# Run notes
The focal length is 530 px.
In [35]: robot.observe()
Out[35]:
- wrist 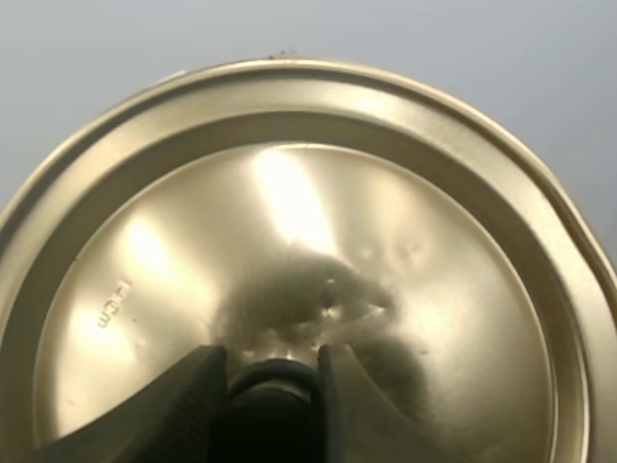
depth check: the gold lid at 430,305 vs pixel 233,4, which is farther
pixel 233,4
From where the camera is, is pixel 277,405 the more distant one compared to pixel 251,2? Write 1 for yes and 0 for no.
0
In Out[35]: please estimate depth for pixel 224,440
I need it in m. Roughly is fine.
0.11 metres
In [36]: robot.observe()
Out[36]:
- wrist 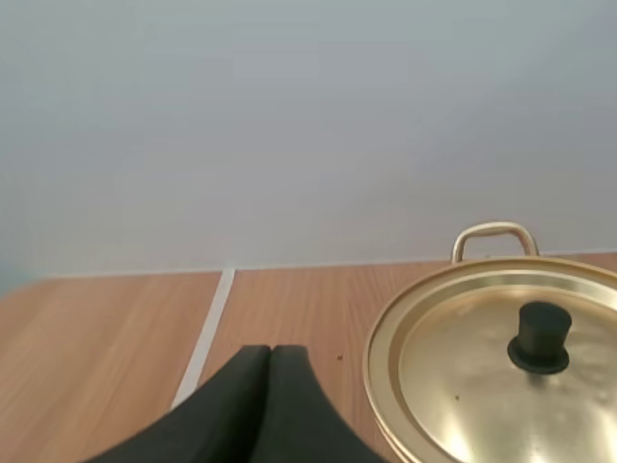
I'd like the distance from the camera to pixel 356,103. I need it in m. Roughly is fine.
0.40 metres
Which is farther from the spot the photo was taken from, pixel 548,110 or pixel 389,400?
pixel 548,110
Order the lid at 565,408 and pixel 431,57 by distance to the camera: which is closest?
the lid at 565,408
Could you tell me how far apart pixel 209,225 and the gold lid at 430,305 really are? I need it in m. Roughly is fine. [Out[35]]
0.06 metres
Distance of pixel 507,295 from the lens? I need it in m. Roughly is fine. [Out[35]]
0.14 metres
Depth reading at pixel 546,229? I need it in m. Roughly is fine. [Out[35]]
0.13 metres
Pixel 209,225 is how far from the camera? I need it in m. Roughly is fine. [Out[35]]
0.15 metres
